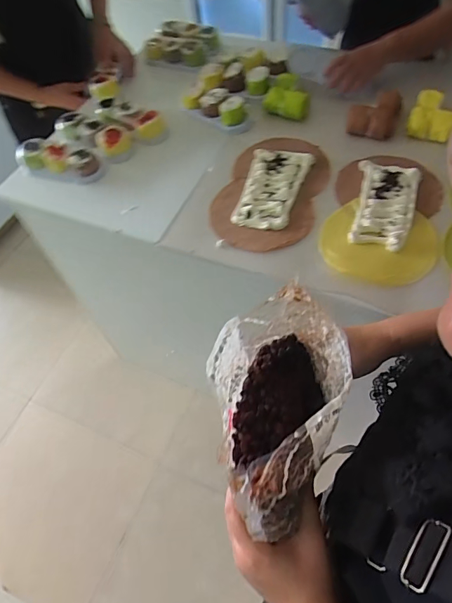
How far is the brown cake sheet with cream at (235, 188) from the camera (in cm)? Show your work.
Endpoints: (215, 235), (324, 153)
Actual size ≈ 29.2 cm
Apparent size = √((324 − 215)² + (235 − 153)²) = 136 px
Focal length ≈ 410 px
Depth = focal length × actual size / apparent size = 410 × 29.2 / 136 = 88.0 cm
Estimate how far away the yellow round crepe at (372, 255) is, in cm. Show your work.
Endpoints: (319, 232), (439, 258)
Actual size ≈ 22.8 cm
Apparent size = √((439 − 319)² + (258 − 232)²) = 123 px
Depth = focal length × actual size / apparent size = 410 × 22.8 / 123 = 76.0 cm
